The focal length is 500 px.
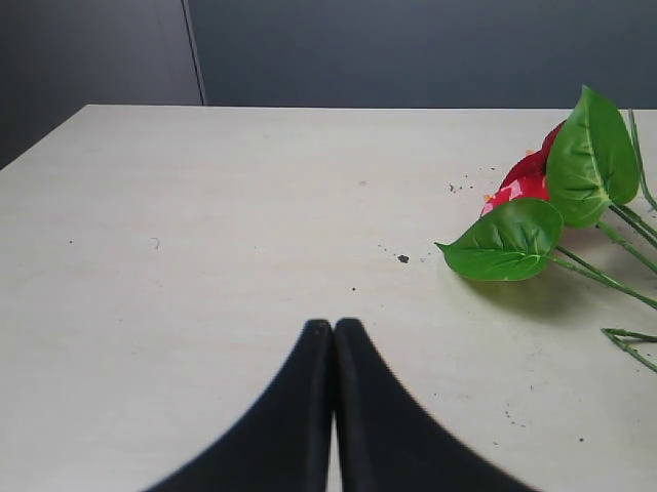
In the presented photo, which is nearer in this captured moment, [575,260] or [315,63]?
[575,260]

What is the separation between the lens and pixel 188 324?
0.354 metres

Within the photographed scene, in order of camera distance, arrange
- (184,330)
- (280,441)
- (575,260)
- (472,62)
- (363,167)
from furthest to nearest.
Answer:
(472,62) → (363,167) → (575,260) → (184,330) → (280,441)

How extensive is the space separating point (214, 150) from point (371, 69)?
1.190ft

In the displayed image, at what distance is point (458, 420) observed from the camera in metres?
0.288

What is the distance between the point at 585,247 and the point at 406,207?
0.496ft

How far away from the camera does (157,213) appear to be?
471 mm

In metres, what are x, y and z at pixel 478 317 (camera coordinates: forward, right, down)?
(0.353, 0.106, 0.065)

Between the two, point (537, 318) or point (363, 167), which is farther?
point (363, 167)

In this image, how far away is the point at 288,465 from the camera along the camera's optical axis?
0.206 feet

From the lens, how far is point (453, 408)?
0.965 feet

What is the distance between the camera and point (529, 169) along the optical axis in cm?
38.7

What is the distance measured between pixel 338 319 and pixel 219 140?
32.2 cm

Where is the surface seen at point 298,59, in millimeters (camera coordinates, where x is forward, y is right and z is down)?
(835, -47, -270)

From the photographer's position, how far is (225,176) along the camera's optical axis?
1.720 ft

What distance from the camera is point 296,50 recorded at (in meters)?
0.827

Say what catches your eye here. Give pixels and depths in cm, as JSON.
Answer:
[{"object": "flower", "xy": [524, 185], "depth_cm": 38.0}]

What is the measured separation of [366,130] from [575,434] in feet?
1.347
